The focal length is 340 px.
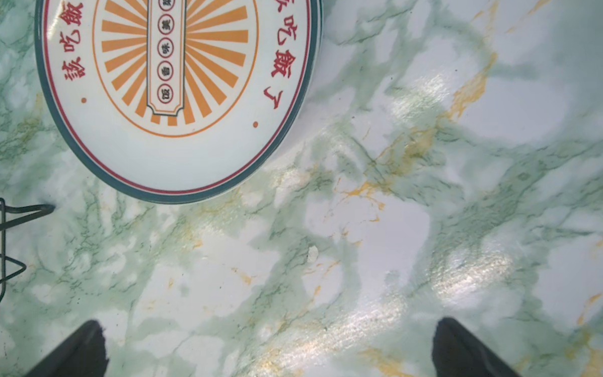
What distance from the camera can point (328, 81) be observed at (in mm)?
201

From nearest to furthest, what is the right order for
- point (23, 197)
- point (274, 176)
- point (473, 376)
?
1. point (473, 376)
2. point (274, 176)
3. point (23, 197)

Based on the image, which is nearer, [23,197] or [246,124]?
[246,124]

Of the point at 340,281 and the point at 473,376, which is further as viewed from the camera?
the point at 340,281

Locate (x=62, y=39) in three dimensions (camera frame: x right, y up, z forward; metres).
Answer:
(-0.153, 0.089, 0.192)

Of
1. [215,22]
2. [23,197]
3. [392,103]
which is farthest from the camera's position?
[23,197]

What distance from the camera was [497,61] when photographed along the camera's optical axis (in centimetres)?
18.4

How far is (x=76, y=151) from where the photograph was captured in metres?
0.197

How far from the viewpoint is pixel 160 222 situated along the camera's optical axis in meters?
0.245

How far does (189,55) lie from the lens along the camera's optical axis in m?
0.184

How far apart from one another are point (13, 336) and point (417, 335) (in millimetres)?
344

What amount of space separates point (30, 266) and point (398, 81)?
32.8 centimetres

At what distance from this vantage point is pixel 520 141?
19.0 cm

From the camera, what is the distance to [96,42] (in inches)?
7.65

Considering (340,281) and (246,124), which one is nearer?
(246,124)

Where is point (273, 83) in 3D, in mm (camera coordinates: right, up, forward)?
(-15, 53, 175)

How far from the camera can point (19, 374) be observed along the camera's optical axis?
30.7 centimetres

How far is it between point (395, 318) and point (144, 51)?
0.709 ft

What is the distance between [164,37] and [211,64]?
1.34 inches

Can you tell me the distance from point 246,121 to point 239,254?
94 millimetres

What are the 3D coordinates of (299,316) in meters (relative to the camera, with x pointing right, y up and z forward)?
(-0.003, -0.078, 0.235)

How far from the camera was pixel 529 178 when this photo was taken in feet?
0.635

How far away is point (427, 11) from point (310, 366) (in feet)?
0.717
